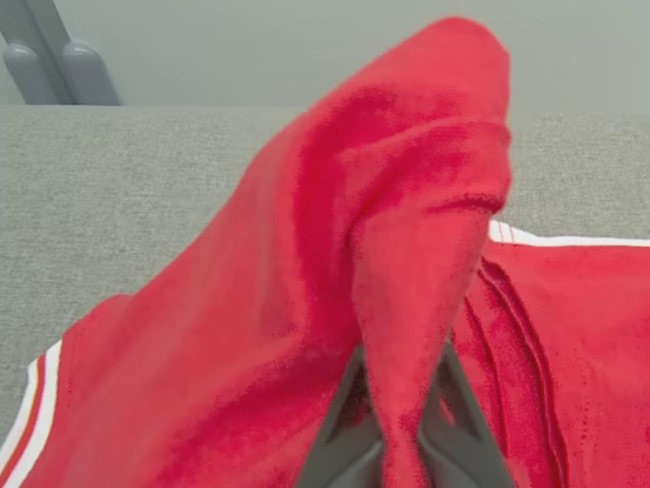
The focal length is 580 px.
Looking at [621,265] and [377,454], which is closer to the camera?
[377,454]

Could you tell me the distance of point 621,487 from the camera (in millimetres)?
163

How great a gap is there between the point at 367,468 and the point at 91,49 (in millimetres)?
700

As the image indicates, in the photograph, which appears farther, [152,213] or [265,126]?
[265,126]

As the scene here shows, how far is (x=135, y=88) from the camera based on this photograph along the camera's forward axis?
27.94 inches

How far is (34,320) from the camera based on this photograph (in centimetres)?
27.1

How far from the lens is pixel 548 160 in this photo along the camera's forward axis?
0.34 meters

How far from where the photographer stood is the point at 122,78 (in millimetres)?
702

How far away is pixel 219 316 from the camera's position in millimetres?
123

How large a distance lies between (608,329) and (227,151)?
0.24 meters

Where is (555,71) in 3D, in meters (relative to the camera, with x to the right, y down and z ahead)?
(0.248, -0.186, 0.622)

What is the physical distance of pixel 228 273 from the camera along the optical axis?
0.418 feet

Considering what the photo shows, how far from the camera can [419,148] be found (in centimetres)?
9.7

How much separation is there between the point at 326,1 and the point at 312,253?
0.56m

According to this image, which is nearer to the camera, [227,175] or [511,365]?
[511,365]

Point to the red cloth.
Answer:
(382, 274)

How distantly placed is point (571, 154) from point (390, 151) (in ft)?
0.95

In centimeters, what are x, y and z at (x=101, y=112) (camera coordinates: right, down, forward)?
(-14.4, -8.5, 40.2)
